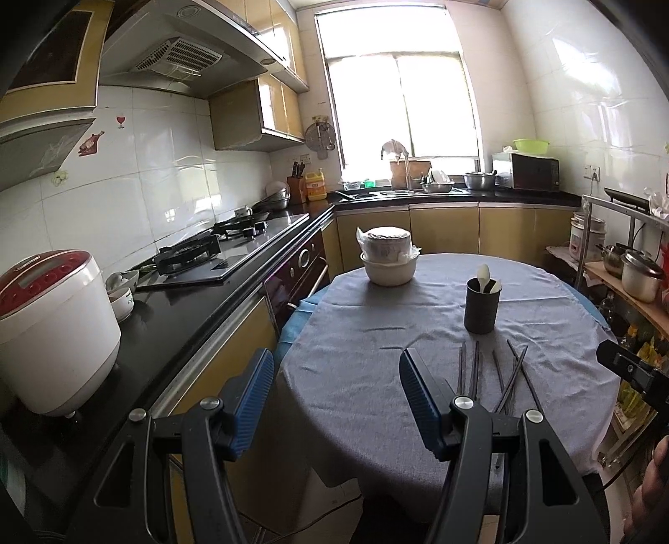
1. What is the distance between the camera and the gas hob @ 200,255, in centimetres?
70.6 cm
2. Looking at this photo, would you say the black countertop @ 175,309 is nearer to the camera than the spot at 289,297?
yep
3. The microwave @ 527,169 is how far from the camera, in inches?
47.6 in
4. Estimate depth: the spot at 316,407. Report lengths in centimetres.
40.0 cm
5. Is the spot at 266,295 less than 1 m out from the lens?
yep
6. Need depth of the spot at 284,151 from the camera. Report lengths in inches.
71.3 in
